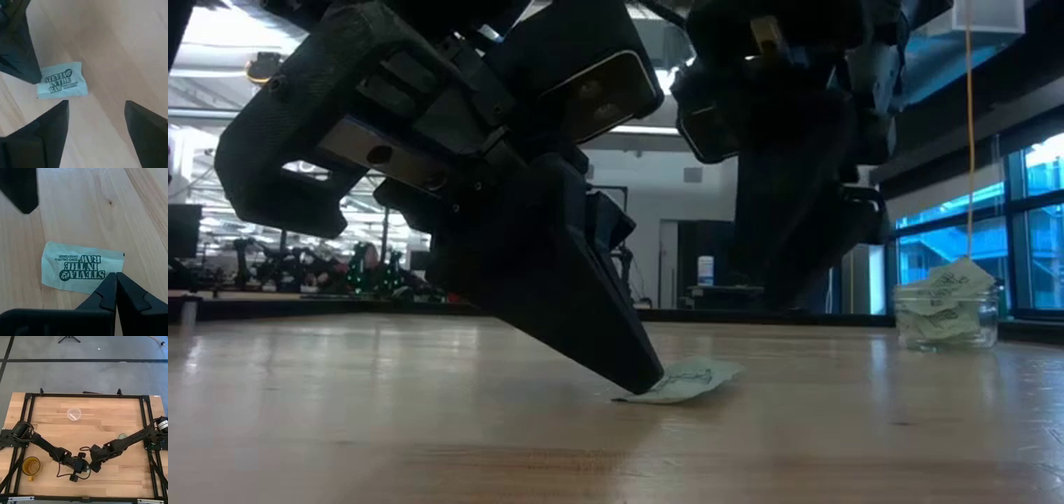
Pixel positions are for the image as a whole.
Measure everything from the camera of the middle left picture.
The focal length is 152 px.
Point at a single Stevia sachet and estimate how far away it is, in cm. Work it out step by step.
Pixel: (79, 267)
Edges: (77, 291), (84, 247)
Apparent size = sqrt((84 - 77)^2 + (291 - 247)^2) = 45 px
Actual size ≈ 3.4 cm
Depth = focal length * actual size / apparent size = 152 * 3.4 / 45 = 11.5 cm
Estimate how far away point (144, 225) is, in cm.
13.4
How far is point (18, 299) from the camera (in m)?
0.105
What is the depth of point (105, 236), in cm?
12.7
